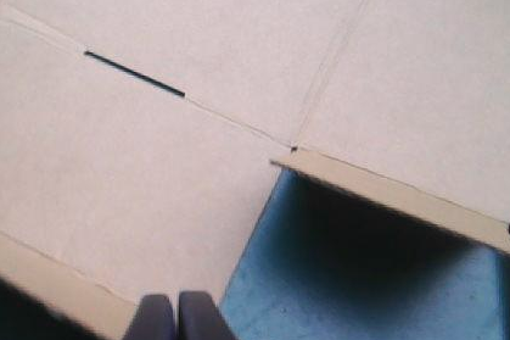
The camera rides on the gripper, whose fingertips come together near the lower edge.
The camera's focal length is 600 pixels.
State the distance between the gripper fingertips and the box located at (150, 187).
Options: 80 mm | 357 mm | 38 mm | 169 mm
-> 169 mm
